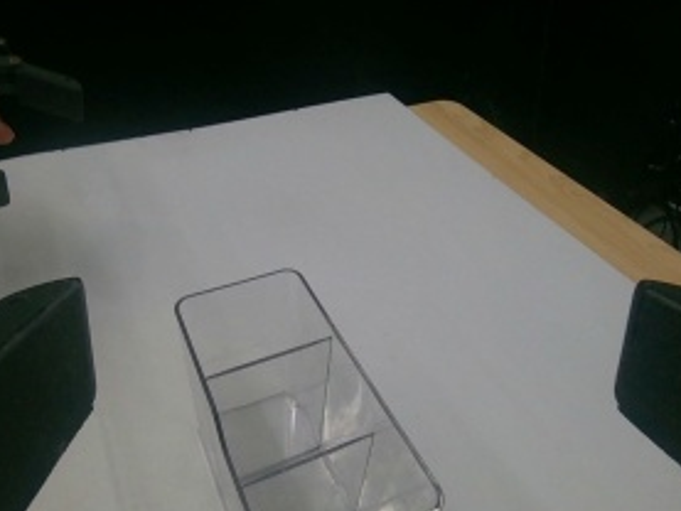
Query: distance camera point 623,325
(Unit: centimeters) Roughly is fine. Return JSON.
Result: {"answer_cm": 40}
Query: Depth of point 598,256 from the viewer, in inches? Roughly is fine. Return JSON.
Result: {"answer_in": 18}
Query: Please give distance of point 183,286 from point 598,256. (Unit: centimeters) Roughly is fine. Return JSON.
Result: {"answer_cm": 34}
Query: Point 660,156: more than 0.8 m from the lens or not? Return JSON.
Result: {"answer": true}
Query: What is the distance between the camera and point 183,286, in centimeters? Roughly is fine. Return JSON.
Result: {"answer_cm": 39}
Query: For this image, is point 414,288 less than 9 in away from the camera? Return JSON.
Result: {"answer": false}
